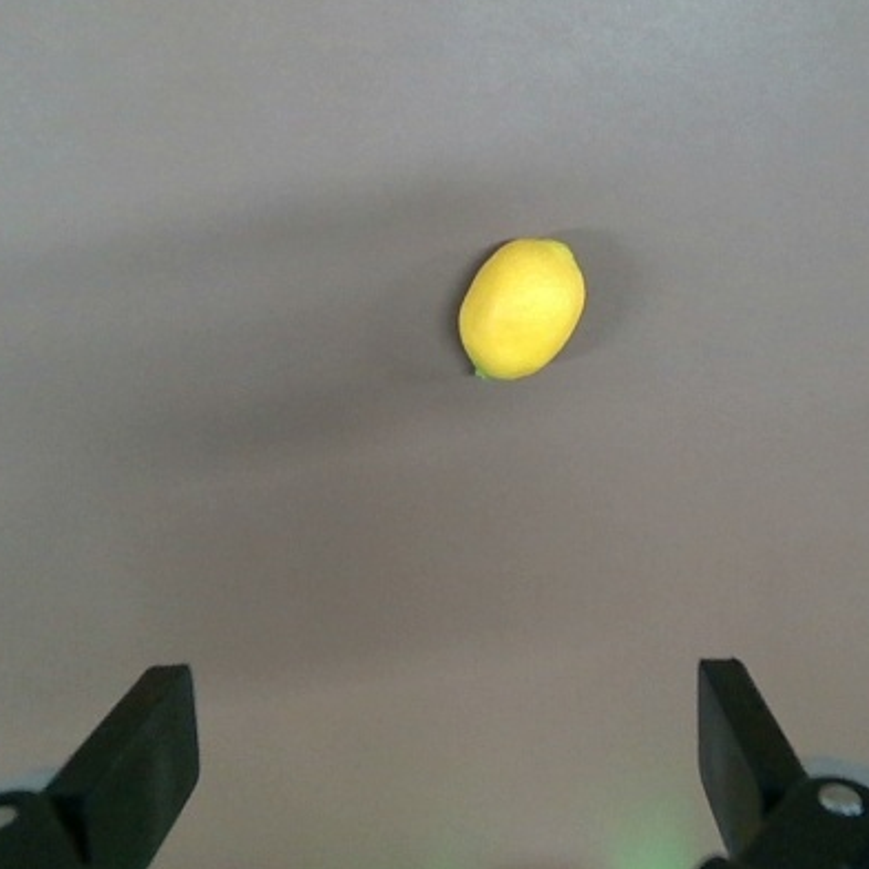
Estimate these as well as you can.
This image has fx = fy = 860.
<question>gripper-frame offset to the lemon near (x=522, y=308) (inches)? A rough figure will do. Format: JSON Positive means right and down and forward.</question>
<answer>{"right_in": 1, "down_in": -2, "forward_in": 12}</answer>
